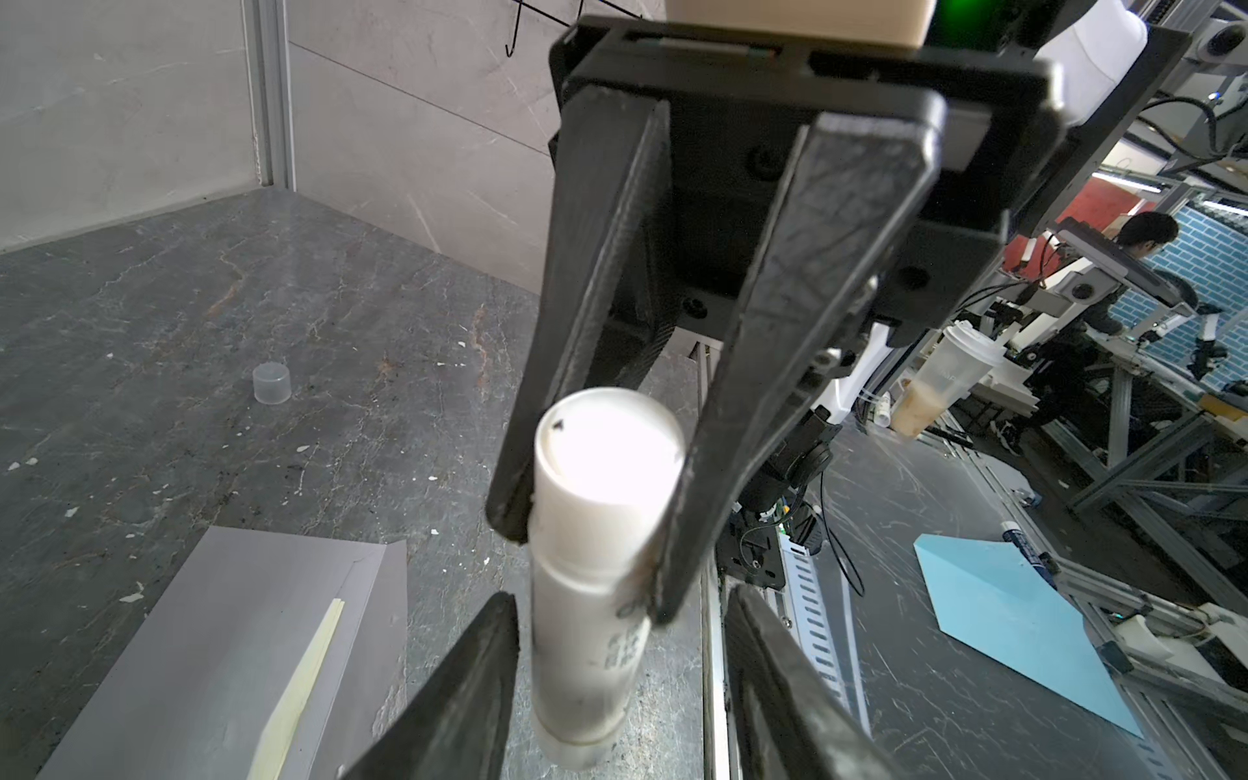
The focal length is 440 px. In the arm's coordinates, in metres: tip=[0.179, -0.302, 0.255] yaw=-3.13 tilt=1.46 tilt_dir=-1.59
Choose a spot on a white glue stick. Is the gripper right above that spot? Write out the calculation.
White glue stick: at (587, 682)
Where the gripper would land: (619, 621)
Offset right in the image ≈ -0.007 m
Offset up in the image ≈ -0.012 m
Image right, in the arm's axes = (cos(yaw), sin(yaw)) = (cos(-3.13), sin(-3.13)) = (-1.000, -0.012)
Image up, in the arm's axes = (-sin(yaw), cos(yaw)) = (0.012, -1.000)
Move = offset right · image right + offset up · image up = -0.007 · (-1.000, -0.012) + (-0.012) · (0.012, -1.000) = (0.007, 0.012) m
Goal = tip + move = (0.179, -0.302) + (0.007, 0.012) = (0.186, -0.290) m
Distance to move = √(0.007² + 0.012²) = 0.014 m
Lined up (within 0.02 m)? 0.014 < 0.02, so yes
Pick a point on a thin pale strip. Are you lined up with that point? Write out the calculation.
Thin pale strip: at (304, 675)
Where the gripper would land: (619, 621)
Offset right in the image ≈ -0.123 m
Offset up in the image ≈ 0.073 m (as if seen from straight overhead; perspective puts the point's pixel below the landing spot)
Image right, in the arm's axes = (cos(yaw), sin(yaw)) = (cos(-3.13), sin(-3.13)) = (-1.000, -0.012)
Image up, in the arm's axes = (-sin(yaw), cos(yaw)) = (0.012, -1.000)
Move = offset right · image right + offset up · image up = -0.123 · (-1.000, -0.012) + 0.073 · (0.012, -1.000) = (0.124, -0.072) m
Goal = tip + move = (0.179, -0.302) + (0.124, -0.072) = (0.303, -0.374) m
Distance to move = √(0.124² + (-0.072)²) = 0.143 m
Lined up (within 0.02 m)? 0.143 ≥ 0.02, so no
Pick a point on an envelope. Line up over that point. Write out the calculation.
Envelope: at (203, 641)
Where the gripper would land: (619, 621)
Offset right in the image ≈ -0.181 m
Offset up in the image ≈ 0.081 m (as if seen from straight overhead; perspective puts the point's pixel below the landing spot)
Image right, in the arm's axes = (cos(yaw), sin(yaw)) = (cos(-3.13), sin(-3.13)) = (-1.000, -0.012)
Image up, in the arm's axes = (-sin(yaw), cos(yaw)) = (0.012, -1.000)
Move = offset right · image right + offset up · image up = -0.181 · (-1.000, -0.012) + 0.081 · (0.012, -1.000) = (0.182, -0.079) m
Goal = tip + move = (0.179, -0.302) + (0.182, -0.079) = (0.361, -0.381) m
Distance to move = √(0.182² + (-0.079)²) = 0.198 m
Already lined up (within 0.02 m)? 0.198 ≥ 0.02, so no
